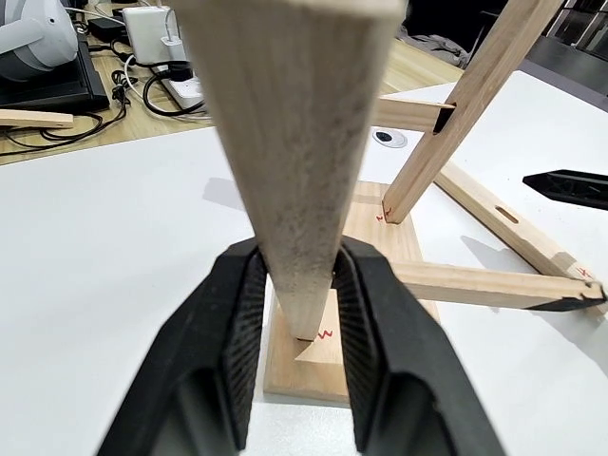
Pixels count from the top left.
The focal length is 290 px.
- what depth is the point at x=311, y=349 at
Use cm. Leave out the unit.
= 21.1
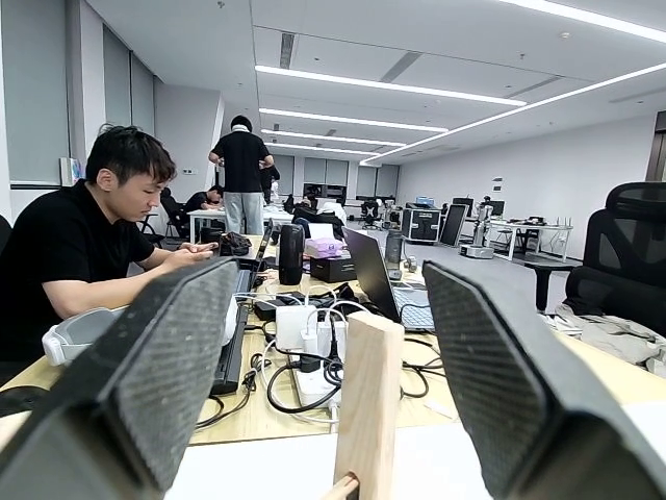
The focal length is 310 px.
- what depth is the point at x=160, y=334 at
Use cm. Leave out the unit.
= 6.2
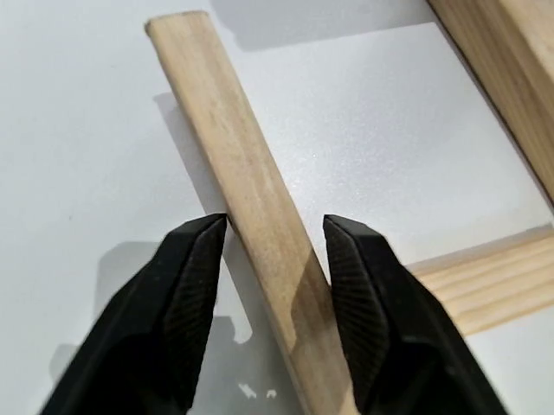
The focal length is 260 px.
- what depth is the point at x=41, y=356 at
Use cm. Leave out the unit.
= 10.4
